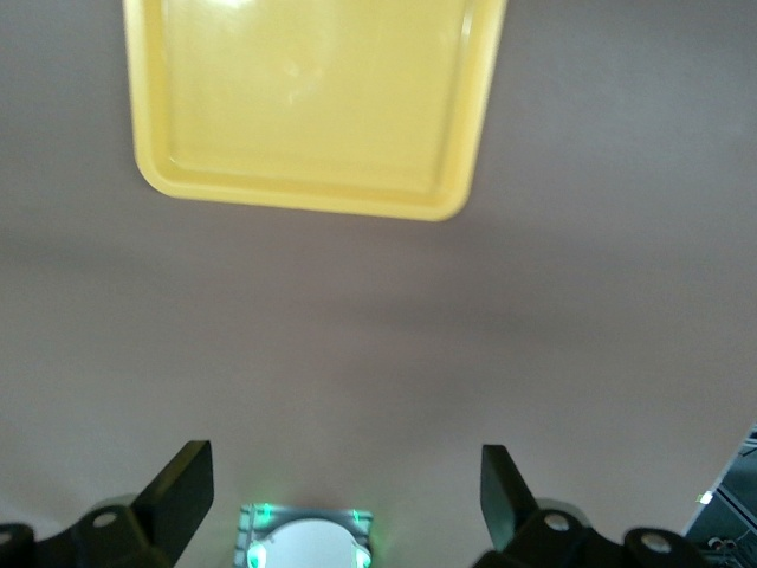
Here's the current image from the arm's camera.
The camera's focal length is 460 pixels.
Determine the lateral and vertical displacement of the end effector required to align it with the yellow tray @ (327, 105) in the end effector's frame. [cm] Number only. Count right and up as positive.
[-4.2, 20.7]

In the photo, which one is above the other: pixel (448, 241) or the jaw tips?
pixel (448, 241)

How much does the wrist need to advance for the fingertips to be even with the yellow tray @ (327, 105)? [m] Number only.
0.328

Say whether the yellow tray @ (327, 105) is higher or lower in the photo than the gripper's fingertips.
higher

